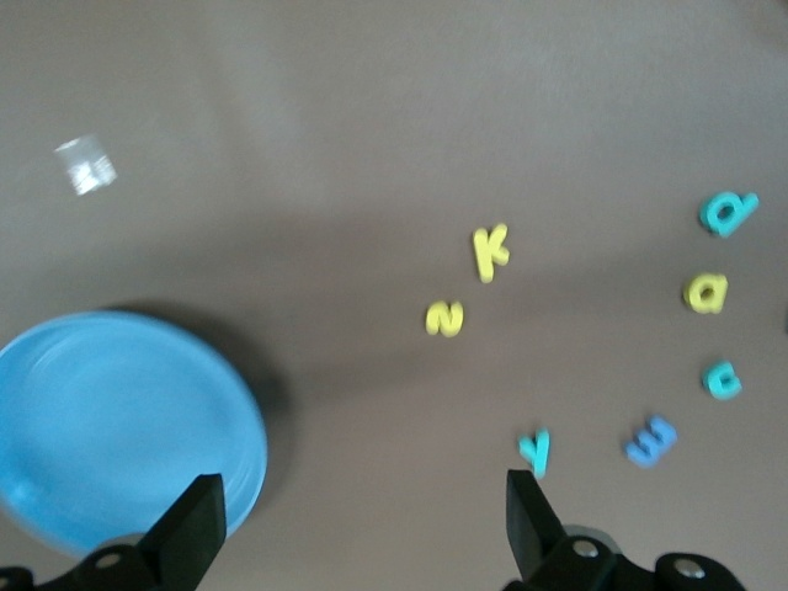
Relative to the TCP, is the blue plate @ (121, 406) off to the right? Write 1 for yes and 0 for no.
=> 0
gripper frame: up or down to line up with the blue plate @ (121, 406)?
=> down
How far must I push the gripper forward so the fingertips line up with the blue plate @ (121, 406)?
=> roughly 177 millimeters
